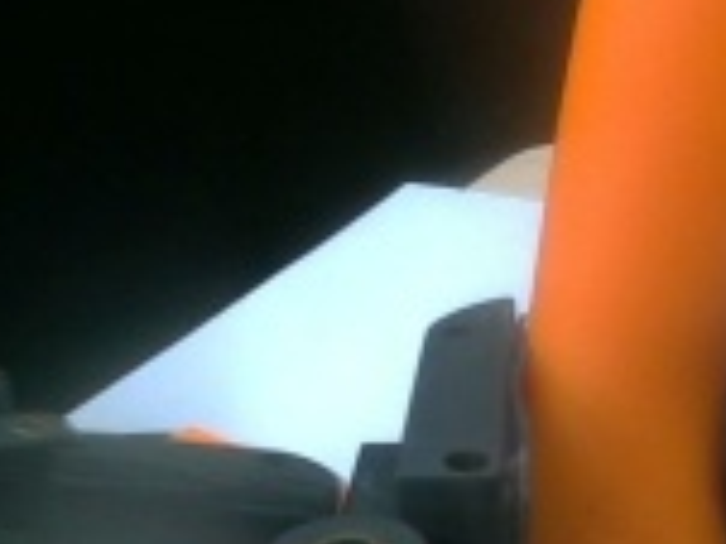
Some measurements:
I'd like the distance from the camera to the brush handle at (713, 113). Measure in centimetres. 7.9 cm
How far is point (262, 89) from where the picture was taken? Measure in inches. 48.1 in
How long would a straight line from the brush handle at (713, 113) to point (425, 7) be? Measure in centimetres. 133.8 cm
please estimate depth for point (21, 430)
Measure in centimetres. 14.0 cm
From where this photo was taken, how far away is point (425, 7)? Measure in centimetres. 137.4 cm
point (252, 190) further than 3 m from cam No
